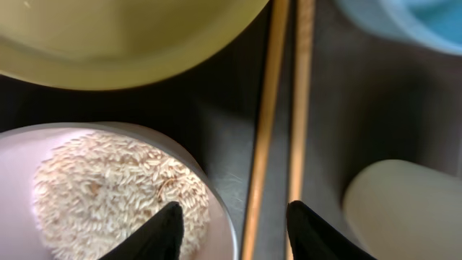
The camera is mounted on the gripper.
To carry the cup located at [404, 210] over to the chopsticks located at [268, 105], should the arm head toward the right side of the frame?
no
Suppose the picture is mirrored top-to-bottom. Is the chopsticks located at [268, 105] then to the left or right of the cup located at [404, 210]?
left
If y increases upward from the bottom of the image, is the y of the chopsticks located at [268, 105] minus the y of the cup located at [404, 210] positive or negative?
positive
